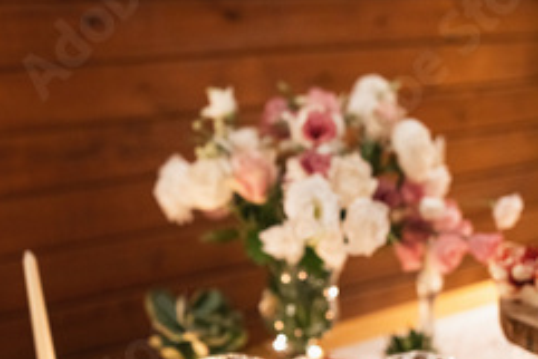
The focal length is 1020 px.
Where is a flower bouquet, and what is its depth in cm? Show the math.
Location: (324, 195)
Edge pixels: (159, 172), (512, 221)
Size in the image = sqrt((512 - 159)**2 + (221 - 172)**2) = 356 px
Physical size ~ 39.4 cm
Distance = focal length * physical size / size in the image = 1020 * 39.4 / 356 = 112.9 cm
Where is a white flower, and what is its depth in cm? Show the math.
Location: (175, 190)
Edge pixels: (173, 157), (179, 224)
Size in the image = sqrt((179 - 173)**2 + (224 - 157)**2) = 67 px
Physical size ~ 7.4 cm
Distance = focal length * physical size / size in the image = 1020 * 7.4 / 67 = 112.7 cm
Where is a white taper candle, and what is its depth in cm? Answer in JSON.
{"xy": [41, 335], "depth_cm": 109.6}
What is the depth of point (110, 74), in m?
1.449
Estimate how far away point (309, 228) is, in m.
1.039
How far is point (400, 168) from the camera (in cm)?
115.4
